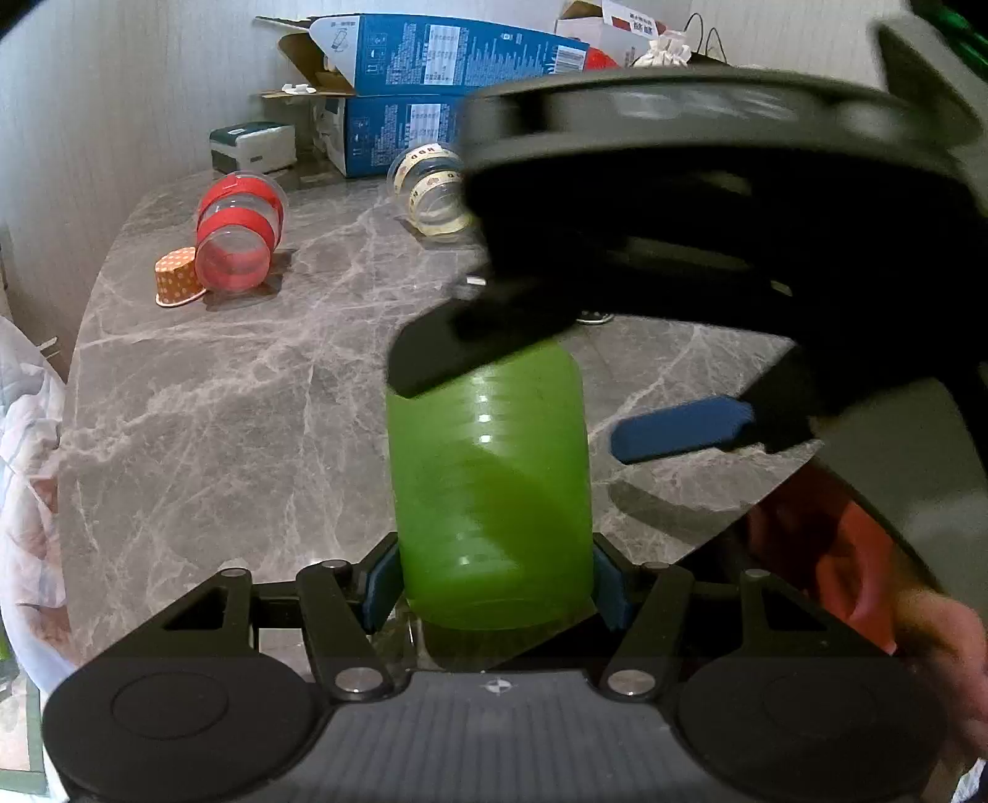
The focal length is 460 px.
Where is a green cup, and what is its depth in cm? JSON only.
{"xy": [491, 495], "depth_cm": 12.0}
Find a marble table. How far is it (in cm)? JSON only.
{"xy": [247, 396], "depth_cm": 21.2}
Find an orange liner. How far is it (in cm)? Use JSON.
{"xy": [176, 285], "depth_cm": 25.2}
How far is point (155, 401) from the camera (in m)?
0.201
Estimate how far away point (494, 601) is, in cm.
11.6
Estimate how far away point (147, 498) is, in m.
0.163
